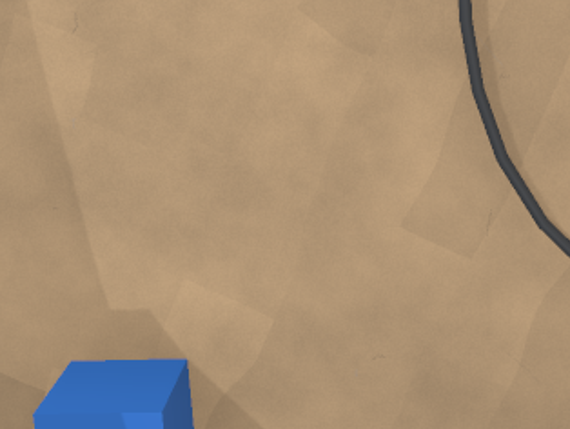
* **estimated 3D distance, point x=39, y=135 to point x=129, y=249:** 5.3 cm
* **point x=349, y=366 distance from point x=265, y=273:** 4.8 cm
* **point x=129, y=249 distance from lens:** 42.6 cm
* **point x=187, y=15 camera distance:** 39.8 cm
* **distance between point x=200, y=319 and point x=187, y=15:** 11.3 cm
